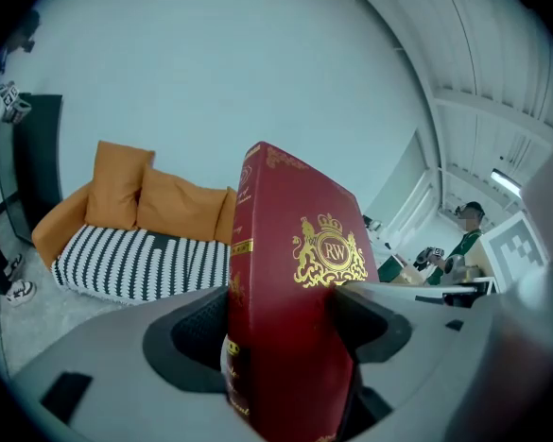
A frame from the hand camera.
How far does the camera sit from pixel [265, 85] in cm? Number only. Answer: 67.1
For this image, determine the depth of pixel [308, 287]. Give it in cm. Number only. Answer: 8.5
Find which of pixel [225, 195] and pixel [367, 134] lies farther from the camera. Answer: pixel [367, 134]
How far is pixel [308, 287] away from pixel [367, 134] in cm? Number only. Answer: 153.2
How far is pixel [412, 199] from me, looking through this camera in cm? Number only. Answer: 229.3
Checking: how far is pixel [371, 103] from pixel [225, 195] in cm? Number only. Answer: 143.6
